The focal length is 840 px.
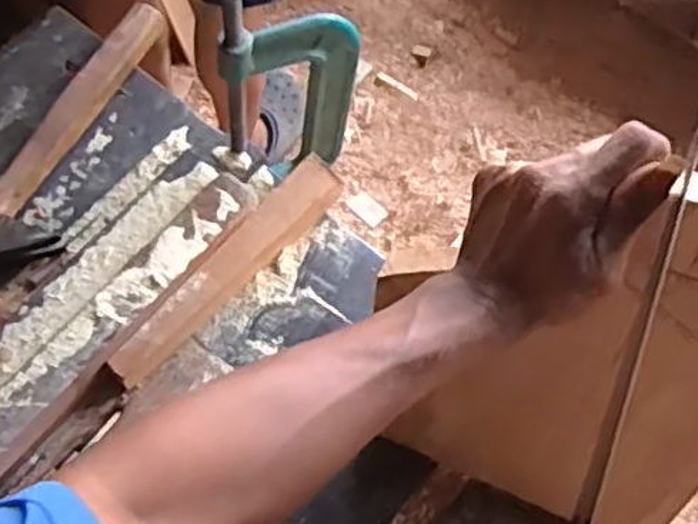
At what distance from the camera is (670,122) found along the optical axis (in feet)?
6.017

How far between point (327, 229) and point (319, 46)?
15.9cm

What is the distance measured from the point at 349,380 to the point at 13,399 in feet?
1.119

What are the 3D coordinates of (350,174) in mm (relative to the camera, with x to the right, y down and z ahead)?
(-2, -164, 1663)

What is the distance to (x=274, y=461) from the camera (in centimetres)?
36.8

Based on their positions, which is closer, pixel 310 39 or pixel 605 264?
pixel 605 264

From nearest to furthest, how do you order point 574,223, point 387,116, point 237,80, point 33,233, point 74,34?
1. point 574,223
2. point 237,80
3. point 33,233
4. point 74,34
5. point 387,116

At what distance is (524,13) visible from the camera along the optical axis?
1859 mm

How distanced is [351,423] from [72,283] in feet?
1.175

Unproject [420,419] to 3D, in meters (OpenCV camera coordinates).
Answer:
(0.054, 0.122, 0.643)

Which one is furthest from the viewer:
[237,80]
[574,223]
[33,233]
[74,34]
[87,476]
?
[74,34]

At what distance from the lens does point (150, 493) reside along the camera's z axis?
1.131 feet

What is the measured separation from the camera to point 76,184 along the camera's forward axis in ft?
2.511

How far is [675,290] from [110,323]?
0.408 meters

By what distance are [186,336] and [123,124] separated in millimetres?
232

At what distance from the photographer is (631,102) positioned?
1838 mm

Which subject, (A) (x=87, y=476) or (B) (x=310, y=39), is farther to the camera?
(B) (x=310, y=39)

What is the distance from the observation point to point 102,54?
0.788 m

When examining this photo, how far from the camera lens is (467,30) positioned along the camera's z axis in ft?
6.245

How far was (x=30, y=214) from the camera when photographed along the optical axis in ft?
2.452

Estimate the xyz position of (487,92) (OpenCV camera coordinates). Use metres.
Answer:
(0.273, -0.334, 1.769)

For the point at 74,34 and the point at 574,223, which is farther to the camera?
the point at 74,34

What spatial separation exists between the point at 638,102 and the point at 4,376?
1536mm
